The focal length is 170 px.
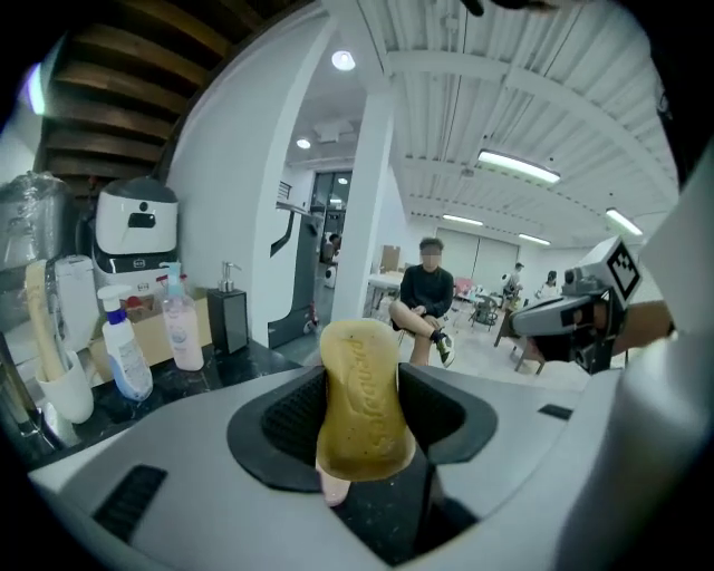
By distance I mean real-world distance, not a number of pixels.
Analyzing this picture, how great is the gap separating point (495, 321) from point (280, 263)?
4786mm

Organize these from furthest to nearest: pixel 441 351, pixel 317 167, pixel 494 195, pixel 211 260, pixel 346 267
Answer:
pixel 317 167
pixel 494 195
pixel 346 267
pixel 441 351
pixel 211 260

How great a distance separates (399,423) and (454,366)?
7.384ft

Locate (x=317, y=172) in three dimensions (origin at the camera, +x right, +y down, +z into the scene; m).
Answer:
(-1.836, -4.905, 6.523)

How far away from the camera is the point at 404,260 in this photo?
5.751 metres

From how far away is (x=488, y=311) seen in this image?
3.407 meters

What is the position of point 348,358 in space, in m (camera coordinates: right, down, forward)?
(-0.006, 0.041, 0.088)

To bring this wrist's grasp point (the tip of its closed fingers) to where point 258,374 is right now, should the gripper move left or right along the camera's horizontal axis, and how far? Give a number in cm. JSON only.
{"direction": "left", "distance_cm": 19.7}

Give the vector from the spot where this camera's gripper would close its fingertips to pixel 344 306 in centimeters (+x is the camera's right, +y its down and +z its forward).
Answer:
(-14.0, 14.5, 135.5)

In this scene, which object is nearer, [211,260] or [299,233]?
[211,260]

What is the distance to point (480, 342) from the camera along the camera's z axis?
2436 millimetres

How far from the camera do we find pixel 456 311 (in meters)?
4.120

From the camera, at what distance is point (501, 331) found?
7.400 ft

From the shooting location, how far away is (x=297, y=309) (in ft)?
4.247

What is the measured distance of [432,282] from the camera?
1441 millimetres

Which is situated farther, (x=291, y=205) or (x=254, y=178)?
(x=291, y=205)

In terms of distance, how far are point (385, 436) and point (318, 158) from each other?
8.185 m

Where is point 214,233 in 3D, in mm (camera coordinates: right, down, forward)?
(-738, -256, 689)

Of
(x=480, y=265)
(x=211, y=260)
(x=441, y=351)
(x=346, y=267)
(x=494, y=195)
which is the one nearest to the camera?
(x=211, y=260)

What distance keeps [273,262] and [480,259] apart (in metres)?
5.378

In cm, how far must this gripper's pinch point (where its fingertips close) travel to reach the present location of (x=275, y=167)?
80.6

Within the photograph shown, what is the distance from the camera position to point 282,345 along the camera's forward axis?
1.224 meters

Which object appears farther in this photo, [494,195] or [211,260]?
[494,195]

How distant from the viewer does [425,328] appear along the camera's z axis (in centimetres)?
120.7

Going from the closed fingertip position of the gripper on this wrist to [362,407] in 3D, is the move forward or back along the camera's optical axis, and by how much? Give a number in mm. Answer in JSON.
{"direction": "back", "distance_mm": 36}

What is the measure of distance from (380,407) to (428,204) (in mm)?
5012

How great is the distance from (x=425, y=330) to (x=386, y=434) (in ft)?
4.142
